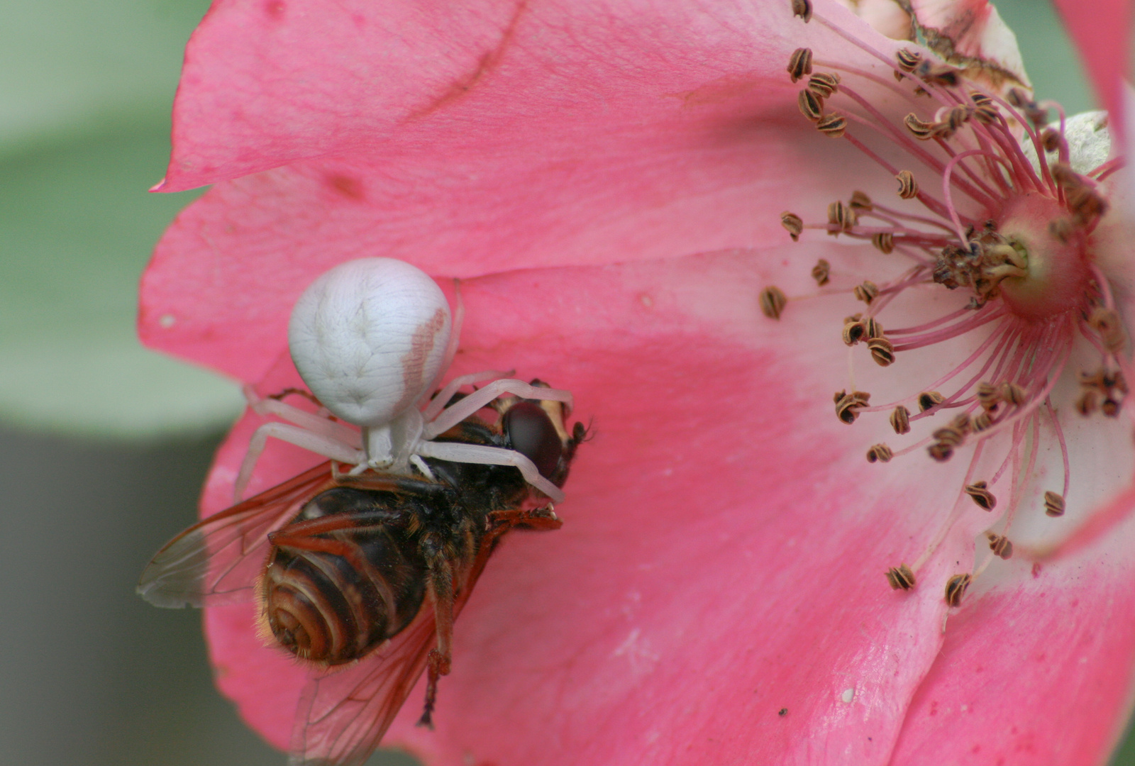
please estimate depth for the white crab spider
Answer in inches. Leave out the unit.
2.6
